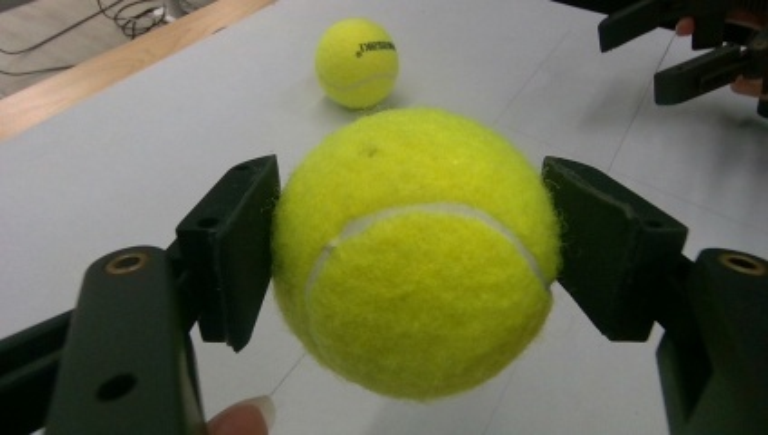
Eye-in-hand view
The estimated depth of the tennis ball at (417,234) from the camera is 0.073 m.
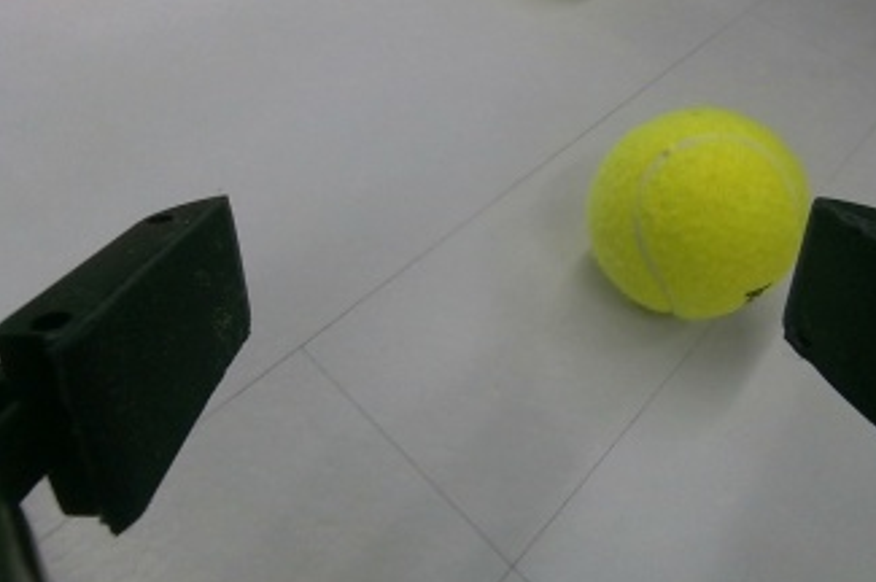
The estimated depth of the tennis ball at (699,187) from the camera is 0.158 m.
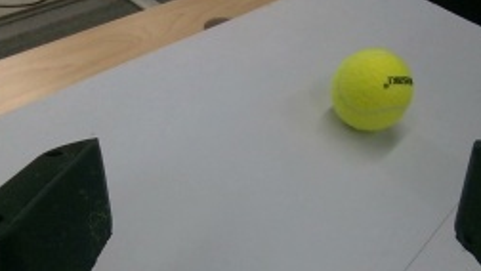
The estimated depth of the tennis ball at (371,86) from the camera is 0.316 m.
